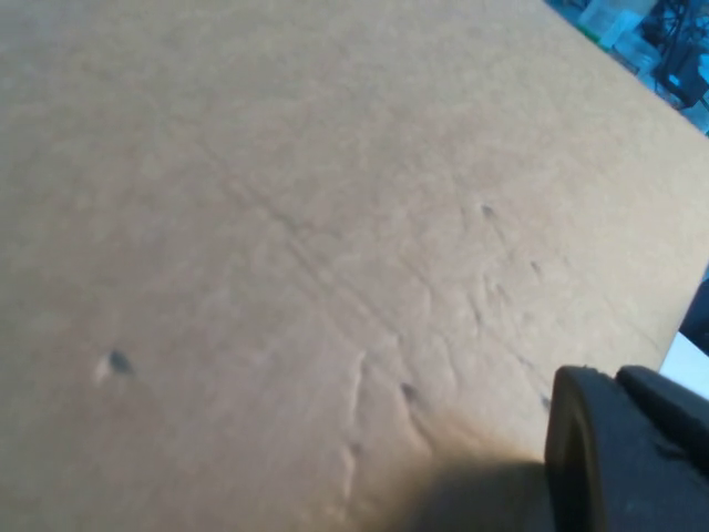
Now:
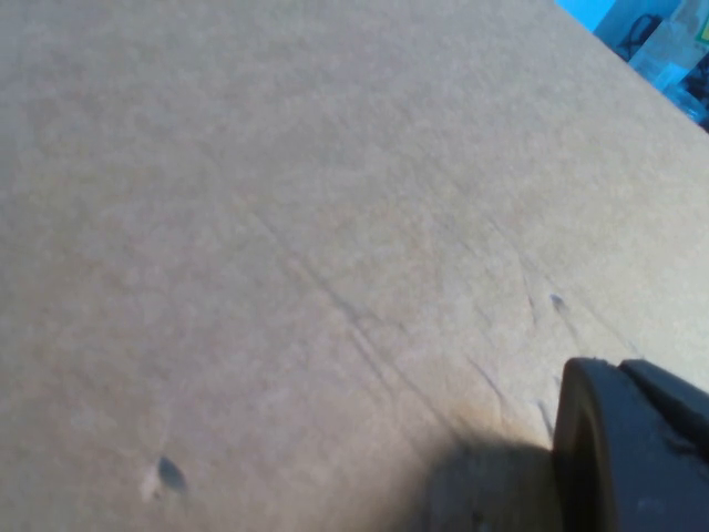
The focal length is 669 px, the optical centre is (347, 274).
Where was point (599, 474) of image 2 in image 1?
on the gripper
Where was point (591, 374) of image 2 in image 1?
on the gripper
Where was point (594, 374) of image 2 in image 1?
on the gripper
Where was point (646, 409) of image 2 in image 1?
on the gripper
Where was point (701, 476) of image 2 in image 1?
on the gripper
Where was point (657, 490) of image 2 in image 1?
on the gripper
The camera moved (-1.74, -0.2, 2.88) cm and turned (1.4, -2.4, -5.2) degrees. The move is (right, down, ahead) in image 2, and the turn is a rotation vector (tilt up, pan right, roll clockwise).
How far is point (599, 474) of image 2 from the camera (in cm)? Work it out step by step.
Match in image 1: it moves with the camera, so can't triangulate
Depth by eye ~ 8.2 cm
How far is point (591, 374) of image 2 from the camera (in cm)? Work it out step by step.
Match in image 1: it moves with the camera, so can't triangulate
Depth by eye ~ 10.3 cm
